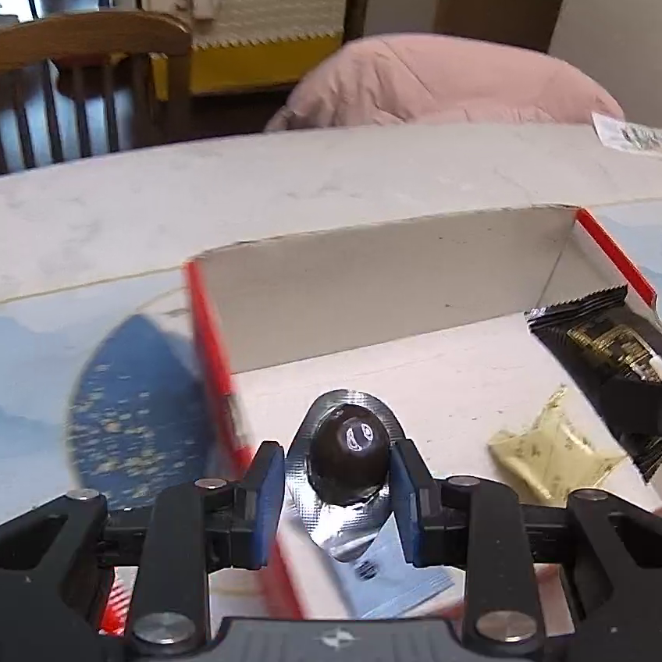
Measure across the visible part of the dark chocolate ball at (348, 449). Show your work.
Physical size ≈ 2.6 cm
Edge pixels: (348, 404), (348, 503)
Size in the image = 503 - 404 = 99 px
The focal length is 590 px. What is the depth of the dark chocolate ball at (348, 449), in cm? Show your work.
Depth = focal length × physical size / size in the image = 590 × 2.6 / 99 = 15.5 cm
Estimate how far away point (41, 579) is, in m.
0.07
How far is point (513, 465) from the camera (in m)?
0.34
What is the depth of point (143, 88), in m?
1.90
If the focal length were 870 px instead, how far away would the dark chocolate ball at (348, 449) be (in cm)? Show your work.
Depth = focal length × physical size / size in the image = 870 × 2.6 / 99 = 22.8 cm
